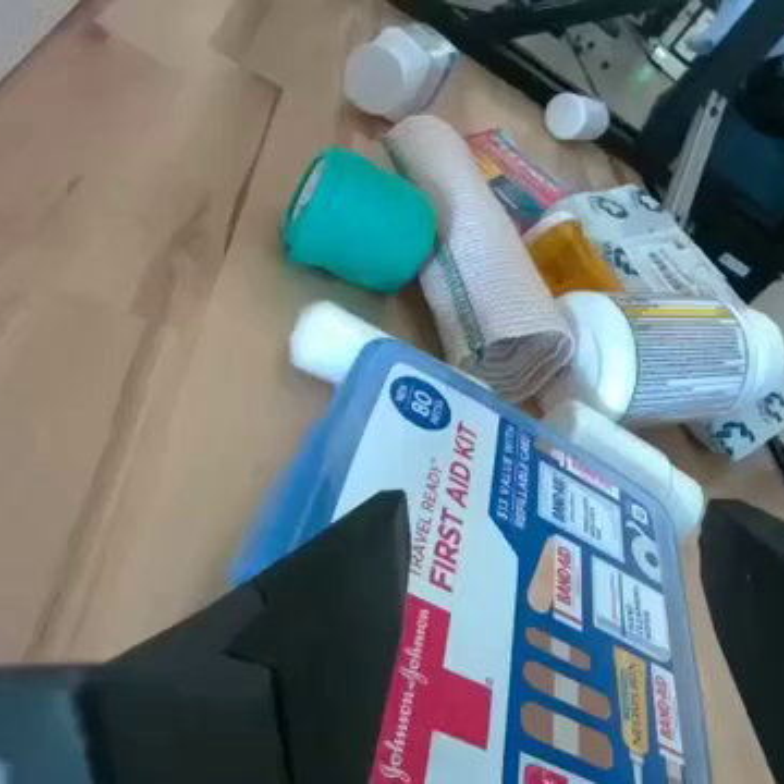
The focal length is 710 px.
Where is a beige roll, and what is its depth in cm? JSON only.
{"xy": [508, 338], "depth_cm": 32.8}
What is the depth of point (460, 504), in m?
0.212
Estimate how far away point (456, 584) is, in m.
0.193
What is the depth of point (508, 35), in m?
0.734
